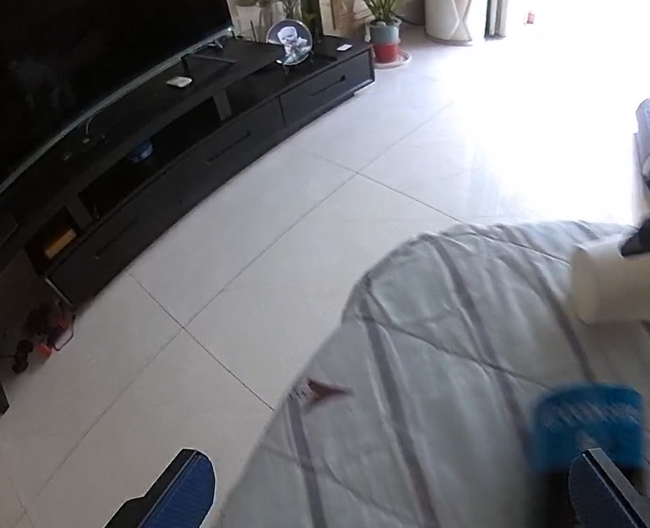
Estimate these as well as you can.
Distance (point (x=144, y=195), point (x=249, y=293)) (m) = 0.49
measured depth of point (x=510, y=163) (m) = 1.46
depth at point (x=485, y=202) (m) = 1.35
